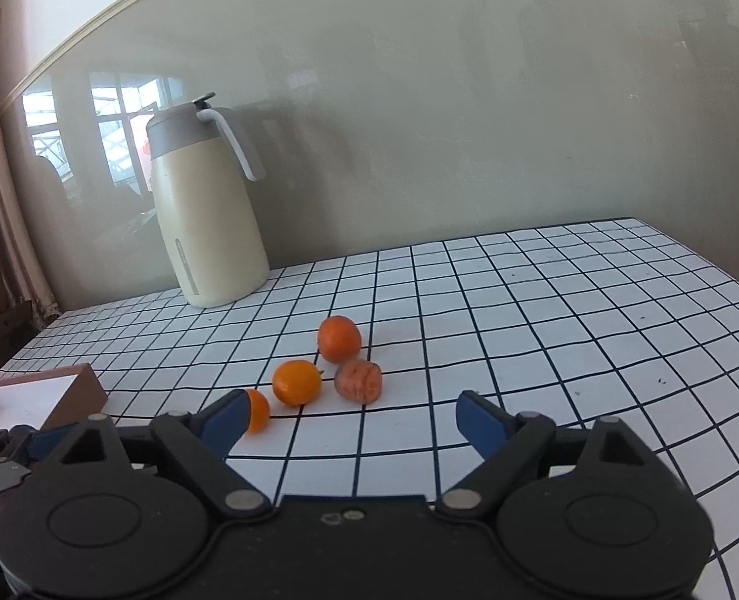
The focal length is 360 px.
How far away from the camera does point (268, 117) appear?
1.601 ft

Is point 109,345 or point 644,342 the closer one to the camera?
point 644,342

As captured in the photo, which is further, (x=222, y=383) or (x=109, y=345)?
(x=109, y=345)

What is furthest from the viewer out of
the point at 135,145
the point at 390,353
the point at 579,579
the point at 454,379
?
the point at 135,145

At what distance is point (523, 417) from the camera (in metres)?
0.093

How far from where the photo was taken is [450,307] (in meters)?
0.356

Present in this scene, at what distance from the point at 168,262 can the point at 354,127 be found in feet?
1.322

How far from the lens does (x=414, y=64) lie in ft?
1.454

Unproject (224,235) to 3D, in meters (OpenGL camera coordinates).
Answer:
(-0.183, 0.082, -0.439)

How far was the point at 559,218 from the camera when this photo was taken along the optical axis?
1.703ft

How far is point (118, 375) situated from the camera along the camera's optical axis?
351 mm

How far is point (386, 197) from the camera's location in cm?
53.1

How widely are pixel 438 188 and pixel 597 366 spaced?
363 millimetres

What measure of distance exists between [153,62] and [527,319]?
0.661 metres

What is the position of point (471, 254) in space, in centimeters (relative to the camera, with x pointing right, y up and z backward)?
(13.1, 5.8, -45.8)

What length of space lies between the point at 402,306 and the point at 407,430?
0.167m

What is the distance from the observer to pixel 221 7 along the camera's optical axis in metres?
0.405

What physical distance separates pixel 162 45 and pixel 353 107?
351 millimetres

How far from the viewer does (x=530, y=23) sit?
0.394 m

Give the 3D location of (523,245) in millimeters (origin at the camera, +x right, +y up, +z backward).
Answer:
(203, 72, -454)

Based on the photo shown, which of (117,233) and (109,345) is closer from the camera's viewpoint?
(109,345)

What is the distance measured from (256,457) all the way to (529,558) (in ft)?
0.720

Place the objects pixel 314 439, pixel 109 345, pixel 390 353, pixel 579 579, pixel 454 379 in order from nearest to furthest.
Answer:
pixel 579 579 < pixel 314 439 < pixel 454 379 < pixel 390 353 < pixel 109 345
